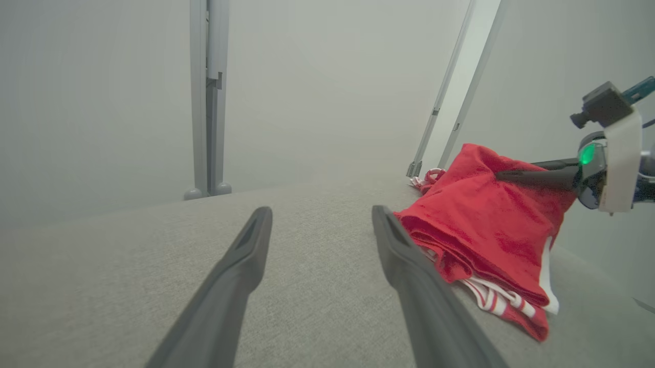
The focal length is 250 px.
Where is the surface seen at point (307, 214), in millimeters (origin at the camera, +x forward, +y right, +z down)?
(335, -25, 50)

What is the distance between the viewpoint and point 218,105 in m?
0.564

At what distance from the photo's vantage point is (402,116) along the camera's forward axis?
100.0 cm

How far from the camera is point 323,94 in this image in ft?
2.382

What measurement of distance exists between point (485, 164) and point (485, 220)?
0.093m

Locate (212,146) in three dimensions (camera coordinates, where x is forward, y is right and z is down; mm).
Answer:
(596, -267, -71)

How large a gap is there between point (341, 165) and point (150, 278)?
2.472ft

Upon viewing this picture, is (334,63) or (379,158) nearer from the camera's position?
(334,63)

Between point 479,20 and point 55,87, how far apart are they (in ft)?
3.973

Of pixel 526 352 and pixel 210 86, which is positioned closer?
pixel 526 352

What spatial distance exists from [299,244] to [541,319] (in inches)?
9.26

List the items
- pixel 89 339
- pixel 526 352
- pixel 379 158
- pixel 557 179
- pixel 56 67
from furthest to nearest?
pixel 379 158
pixel 56 67
pixel 557 179
pixel 526 352
pixel 89 339

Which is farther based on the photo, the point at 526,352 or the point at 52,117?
the point at 52,117

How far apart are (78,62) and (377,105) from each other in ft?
2.516

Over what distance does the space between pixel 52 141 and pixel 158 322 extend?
43.0 centimetres

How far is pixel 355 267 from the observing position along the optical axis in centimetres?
25.1

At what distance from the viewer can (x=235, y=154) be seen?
645 mm

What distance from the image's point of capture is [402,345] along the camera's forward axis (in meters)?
0.183

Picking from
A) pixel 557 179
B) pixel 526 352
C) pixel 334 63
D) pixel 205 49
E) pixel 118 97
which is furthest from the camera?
pixel 334 63

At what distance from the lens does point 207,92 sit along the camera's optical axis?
1.773 ft

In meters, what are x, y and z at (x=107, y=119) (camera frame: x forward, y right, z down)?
(0.430, -0.382, -0.101)

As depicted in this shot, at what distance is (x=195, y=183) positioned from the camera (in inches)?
23.56

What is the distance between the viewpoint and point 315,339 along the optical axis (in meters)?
0.174
